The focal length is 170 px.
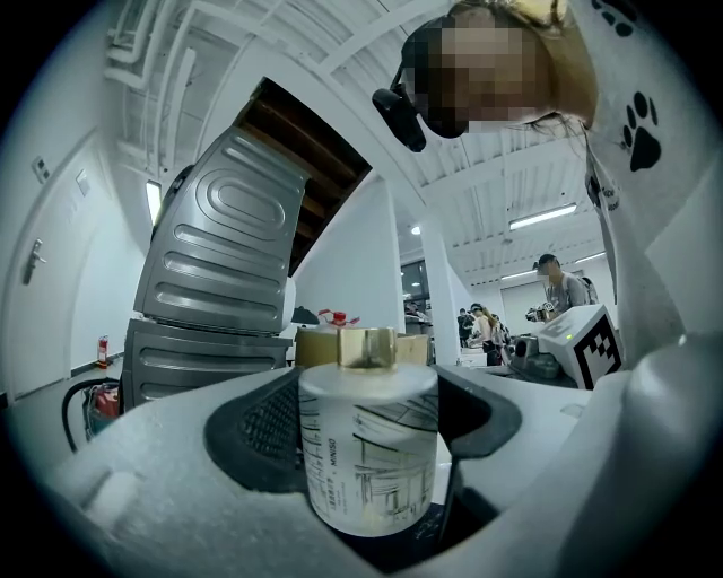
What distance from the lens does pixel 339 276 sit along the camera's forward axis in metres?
1.598

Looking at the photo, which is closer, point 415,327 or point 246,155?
point 246,155

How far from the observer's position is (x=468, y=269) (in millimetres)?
4411

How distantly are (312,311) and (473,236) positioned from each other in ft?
10.184

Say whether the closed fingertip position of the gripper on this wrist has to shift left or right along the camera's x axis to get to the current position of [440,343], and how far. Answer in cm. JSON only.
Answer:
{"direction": "right", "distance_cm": 78.1}

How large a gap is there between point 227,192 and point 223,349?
517 millimetres

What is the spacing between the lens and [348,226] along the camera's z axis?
169.5 centimetres

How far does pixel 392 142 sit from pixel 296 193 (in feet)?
4.174

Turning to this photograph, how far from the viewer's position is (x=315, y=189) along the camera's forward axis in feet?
4.915

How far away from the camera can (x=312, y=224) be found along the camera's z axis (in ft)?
5.870

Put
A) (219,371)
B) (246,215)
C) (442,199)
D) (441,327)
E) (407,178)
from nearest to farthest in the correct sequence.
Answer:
(219,371), (246,215), (407,178), (441,327), (442,199)

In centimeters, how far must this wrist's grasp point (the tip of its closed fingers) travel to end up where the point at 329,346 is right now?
64.8

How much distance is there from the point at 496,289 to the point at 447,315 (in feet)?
16.190

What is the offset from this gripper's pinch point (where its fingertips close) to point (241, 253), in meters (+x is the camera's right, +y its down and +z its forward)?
(-0.415, -0.160, 0.372)

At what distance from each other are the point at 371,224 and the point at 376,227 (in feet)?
0.283

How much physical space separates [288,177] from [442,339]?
1865 millimetres

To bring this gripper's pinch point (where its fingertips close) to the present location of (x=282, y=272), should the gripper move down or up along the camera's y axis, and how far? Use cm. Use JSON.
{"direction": "up", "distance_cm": 10.3}

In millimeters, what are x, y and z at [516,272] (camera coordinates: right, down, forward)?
(4429, -386, 4021)

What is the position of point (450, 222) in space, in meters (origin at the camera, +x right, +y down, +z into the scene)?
(1.394, -1.038, 2.548)

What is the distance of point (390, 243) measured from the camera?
132.7cm

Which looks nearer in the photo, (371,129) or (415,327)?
(371,129)

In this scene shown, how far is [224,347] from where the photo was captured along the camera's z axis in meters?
0.393

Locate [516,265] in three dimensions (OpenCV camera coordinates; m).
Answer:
(4.265, -0.563, 3.862)

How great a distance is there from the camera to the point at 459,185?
5.328 feet

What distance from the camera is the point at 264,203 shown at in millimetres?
570

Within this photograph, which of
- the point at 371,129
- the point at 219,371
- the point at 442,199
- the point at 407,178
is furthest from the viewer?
the point at 442,199

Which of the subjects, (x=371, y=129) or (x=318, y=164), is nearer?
(x=371, y=129)
